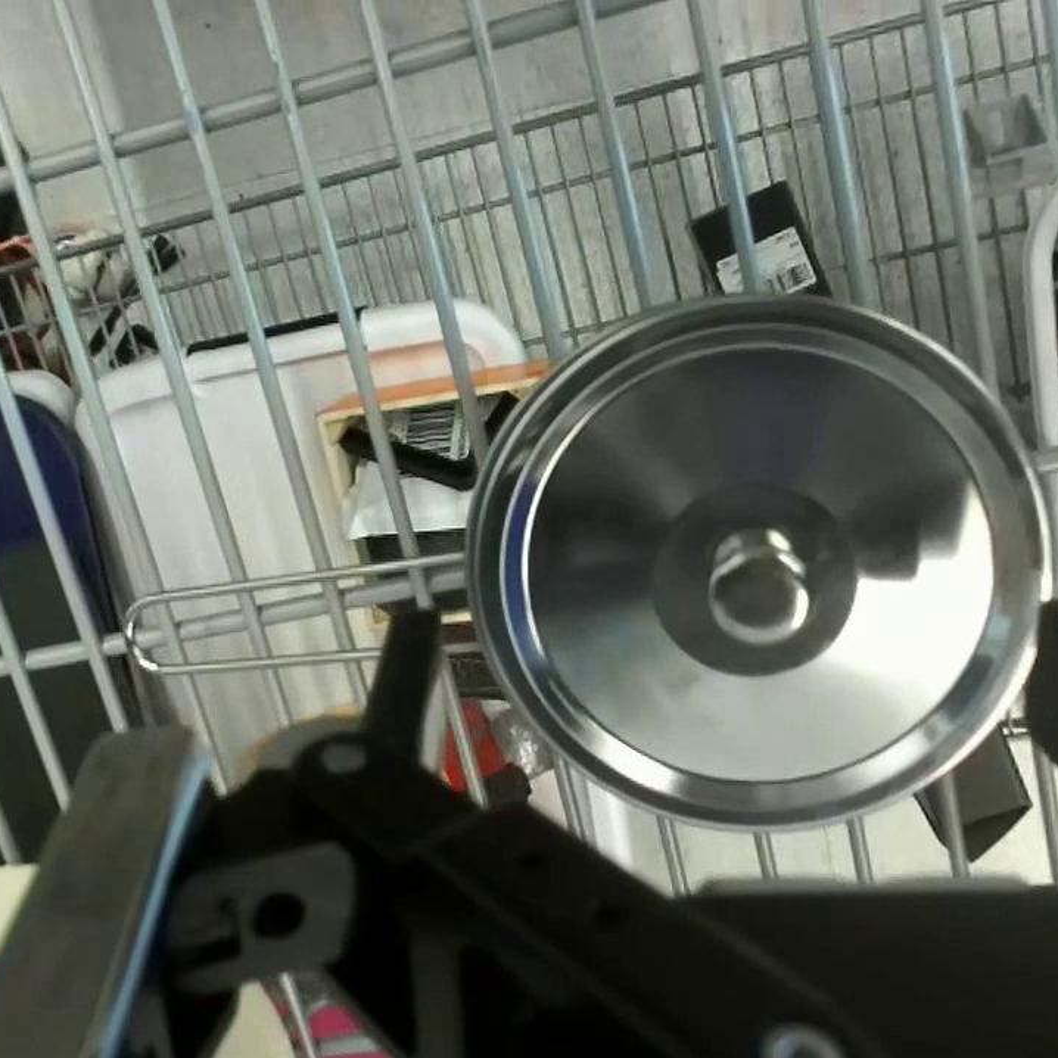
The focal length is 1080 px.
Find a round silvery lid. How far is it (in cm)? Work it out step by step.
Pixel: (624, 693)
Edge pixels: (466, 563), (1045, 563)
Size in pixels = 1045 - 466 = 579 px
Physical size: about 11.0 cm
Depth = focal length * physical size / size in pixels = 1080 * 11.0 / 579 = 20.5 cm
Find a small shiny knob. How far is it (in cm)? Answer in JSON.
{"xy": [761, 585], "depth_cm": 20.8}
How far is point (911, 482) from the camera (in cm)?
20.0
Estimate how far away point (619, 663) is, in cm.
21.7
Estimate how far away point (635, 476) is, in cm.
20.8
